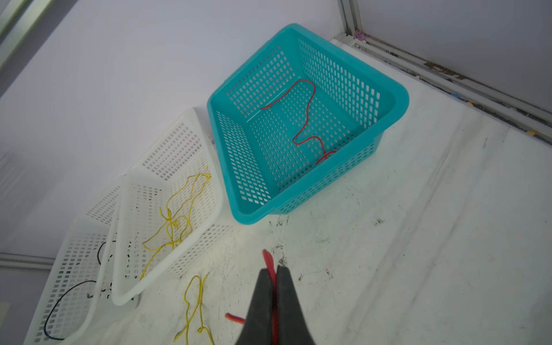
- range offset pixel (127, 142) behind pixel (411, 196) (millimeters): 248
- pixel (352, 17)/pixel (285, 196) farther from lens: pixel (352, 17)
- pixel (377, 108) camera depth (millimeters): 269
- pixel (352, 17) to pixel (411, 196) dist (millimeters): 446
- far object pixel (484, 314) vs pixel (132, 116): pixel (132, 116)
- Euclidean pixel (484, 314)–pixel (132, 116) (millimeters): 668
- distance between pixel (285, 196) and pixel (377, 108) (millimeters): 173
